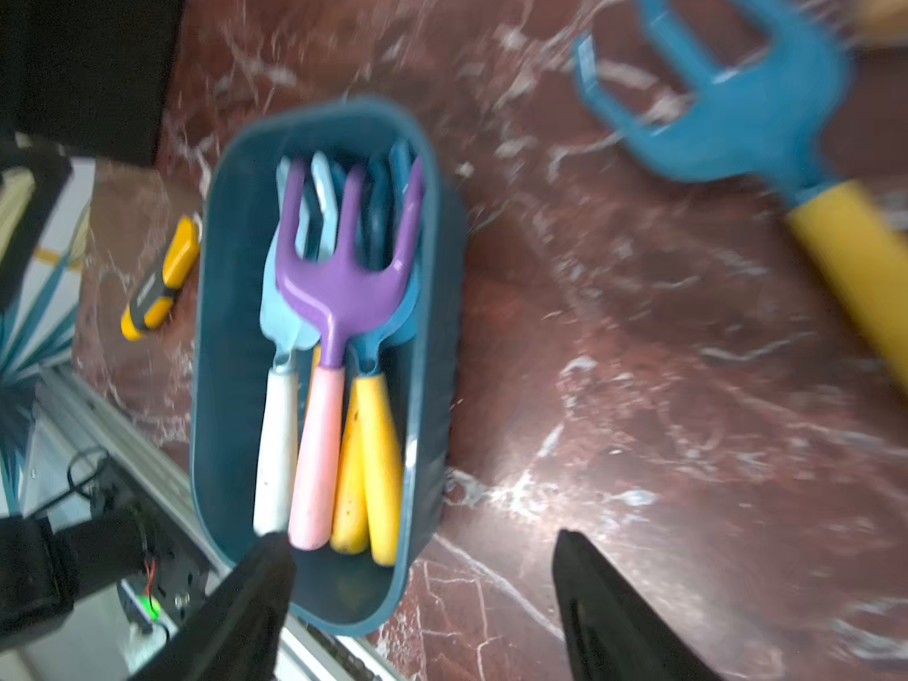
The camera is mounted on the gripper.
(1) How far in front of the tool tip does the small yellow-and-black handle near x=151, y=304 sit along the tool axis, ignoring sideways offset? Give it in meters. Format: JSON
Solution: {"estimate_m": 0.27}
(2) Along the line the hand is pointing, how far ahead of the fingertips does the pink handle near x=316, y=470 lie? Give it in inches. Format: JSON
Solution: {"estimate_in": 4}
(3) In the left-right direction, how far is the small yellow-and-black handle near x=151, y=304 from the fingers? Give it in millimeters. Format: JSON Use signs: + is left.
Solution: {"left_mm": 253}
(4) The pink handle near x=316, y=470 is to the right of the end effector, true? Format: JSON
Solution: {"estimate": false}
